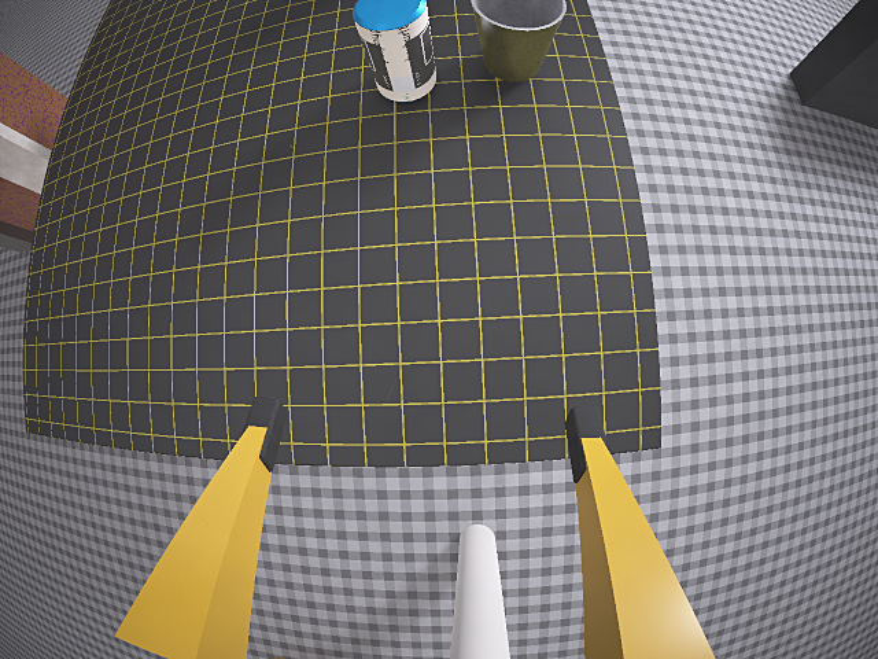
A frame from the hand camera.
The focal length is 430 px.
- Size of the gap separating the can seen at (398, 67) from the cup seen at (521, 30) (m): 0.043 m
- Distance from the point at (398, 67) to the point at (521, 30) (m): 0.120 m
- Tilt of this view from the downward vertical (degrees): 7 deg
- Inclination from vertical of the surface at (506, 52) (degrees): 8 deg
